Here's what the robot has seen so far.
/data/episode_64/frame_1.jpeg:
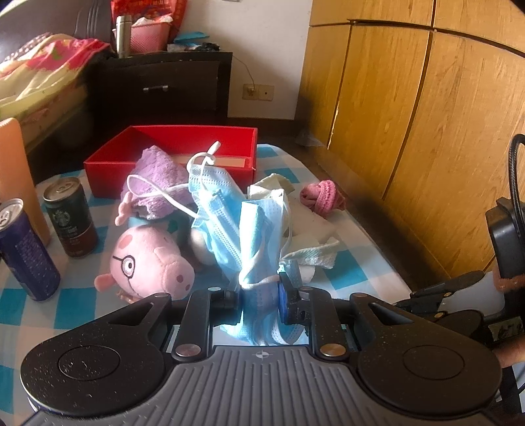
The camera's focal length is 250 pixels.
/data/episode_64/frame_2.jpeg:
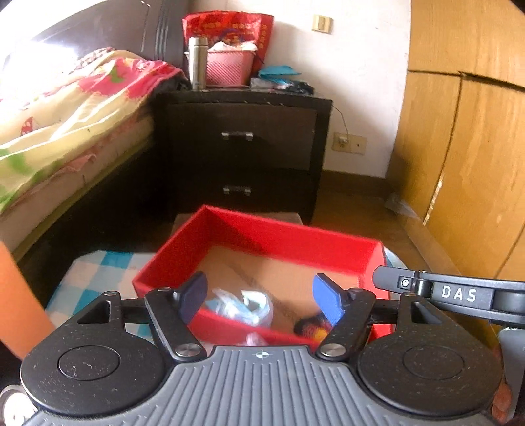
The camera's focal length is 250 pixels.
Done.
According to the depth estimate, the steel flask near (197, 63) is 64.3 centimeters from the camera.
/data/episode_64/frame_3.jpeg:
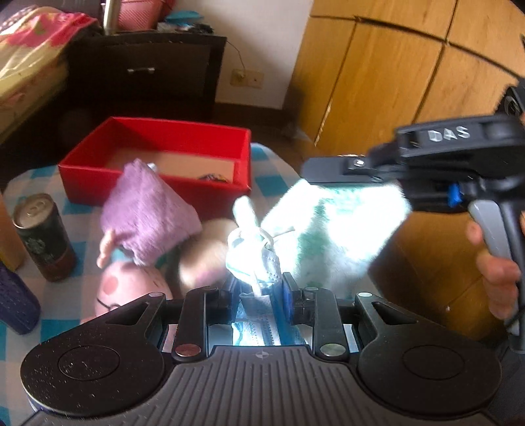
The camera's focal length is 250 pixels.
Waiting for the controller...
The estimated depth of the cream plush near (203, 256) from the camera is 20.5 centimeters.
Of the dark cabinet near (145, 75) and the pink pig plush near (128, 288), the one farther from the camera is the dark cabinet.
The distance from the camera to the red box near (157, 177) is 22.3 centimeters.
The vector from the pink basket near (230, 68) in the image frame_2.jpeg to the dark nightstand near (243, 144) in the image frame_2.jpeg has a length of 31.4 centimeters.
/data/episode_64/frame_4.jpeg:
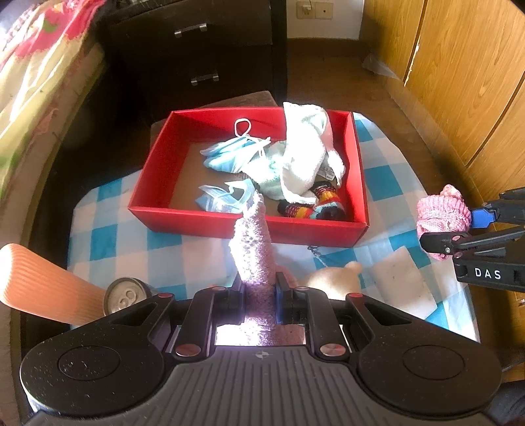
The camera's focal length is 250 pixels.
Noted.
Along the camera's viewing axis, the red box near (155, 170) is 31.4 centimeters out.
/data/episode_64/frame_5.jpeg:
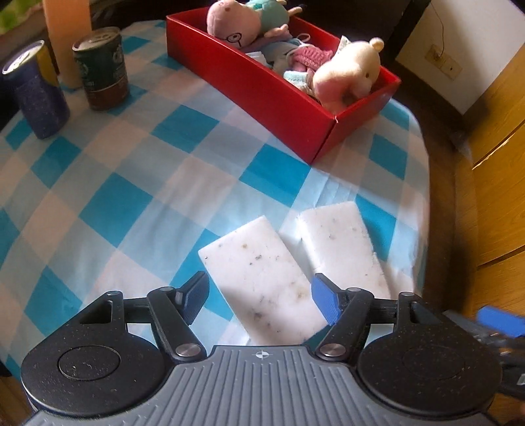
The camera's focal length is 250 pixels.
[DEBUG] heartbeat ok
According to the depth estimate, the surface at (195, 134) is 24.3 centimeters from the camera.
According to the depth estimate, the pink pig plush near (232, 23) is 22.5 centimeters from the camera.
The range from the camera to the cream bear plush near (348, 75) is 20.9 centimeters.
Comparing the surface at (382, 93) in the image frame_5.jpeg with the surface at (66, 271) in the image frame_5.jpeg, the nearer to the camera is the surface at (66, 271) in the image frame_5.jpeg.
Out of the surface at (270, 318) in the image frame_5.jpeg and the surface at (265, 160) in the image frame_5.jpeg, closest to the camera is the surface at (270, 318) in the image frame_5.jpeg.
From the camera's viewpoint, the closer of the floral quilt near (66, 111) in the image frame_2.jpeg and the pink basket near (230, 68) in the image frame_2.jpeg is the floral quilt.
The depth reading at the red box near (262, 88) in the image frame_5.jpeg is 22.0 centimeters.
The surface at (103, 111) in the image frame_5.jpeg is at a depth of 23.2 centimeters.
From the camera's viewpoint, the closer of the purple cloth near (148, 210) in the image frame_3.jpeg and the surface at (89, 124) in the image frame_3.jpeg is the purple cloth near (148, 210) in the image frame_3.jpeg.
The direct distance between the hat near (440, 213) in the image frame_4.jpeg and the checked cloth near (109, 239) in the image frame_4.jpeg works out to 42.1 centimeters.
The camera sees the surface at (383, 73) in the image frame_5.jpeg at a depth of 26.4 centimeters.
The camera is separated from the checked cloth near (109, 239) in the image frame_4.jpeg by 32.5 centimeters.
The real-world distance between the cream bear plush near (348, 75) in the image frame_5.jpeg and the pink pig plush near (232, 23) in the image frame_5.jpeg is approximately 15.5 centimeters.
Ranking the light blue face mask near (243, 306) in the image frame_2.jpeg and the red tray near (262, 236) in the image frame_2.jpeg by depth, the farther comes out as the red tray.
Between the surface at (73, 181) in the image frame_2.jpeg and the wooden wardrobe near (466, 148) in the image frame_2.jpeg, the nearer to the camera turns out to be the surface at (73, 181) in the image frame_2.jpeg.
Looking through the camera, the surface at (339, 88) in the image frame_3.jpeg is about 80.3 centimeters away.
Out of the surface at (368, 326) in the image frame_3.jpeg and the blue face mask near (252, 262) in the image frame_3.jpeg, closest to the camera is the surface at (368, 326) in the image frame_3.jpeg.
